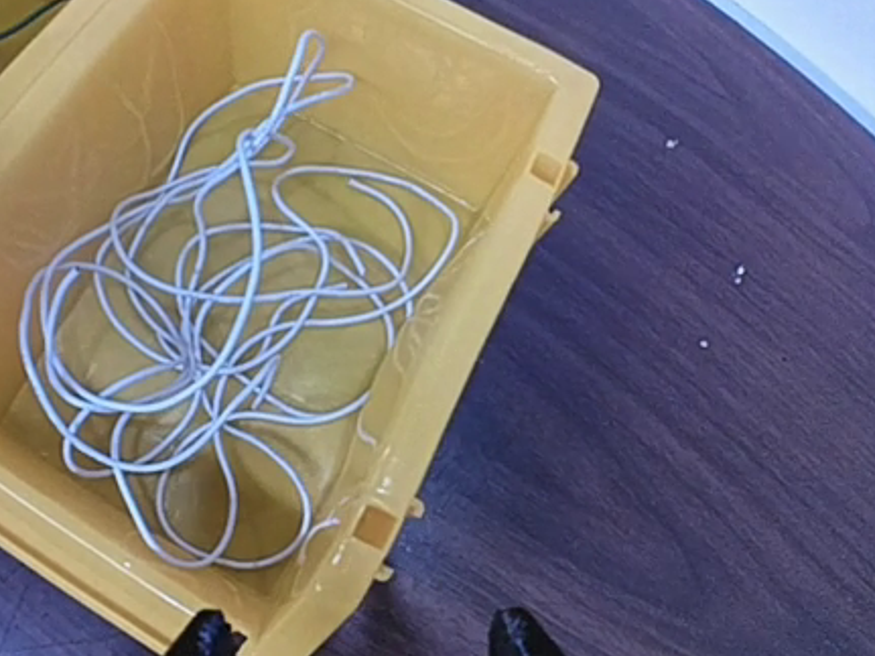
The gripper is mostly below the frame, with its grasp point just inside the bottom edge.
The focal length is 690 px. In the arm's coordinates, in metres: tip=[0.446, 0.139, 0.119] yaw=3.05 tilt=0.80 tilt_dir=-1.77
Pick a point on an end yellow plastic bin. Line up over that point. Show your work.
End yellow plastic bin: at (459, 104)
Spot straight below the gripper: (344, 622)
Offset right in the picture ≈ 0.036 m
Offset up in the picture ≈ 0.132 m
Picture right, in the arm's axes = (cos(yaw), sin(yaw)) = (cos(3.05), sin(3.05)) = (-0.996, 0.091)
Picture up, in the arm's axes = (-sin(yaw), cos(yaw)) = (-0.091, -0.996)
Move = offset right · picture right + offset up · picture up = 0.036 · (-0.996, 0.091) + 0.132 · (-0.091, -0.996) = (-0.048, -0.128) m
New position = tip + move = (0.446, 0.139) + (-0.048, -0.128) = (0.398, 0.011) m
Distance to move = √((-0.048)² + (-0.128)²) = 0.137 m
Lined up before the move (within 0.02 m)? 0.137 ≥ 0.02, so no
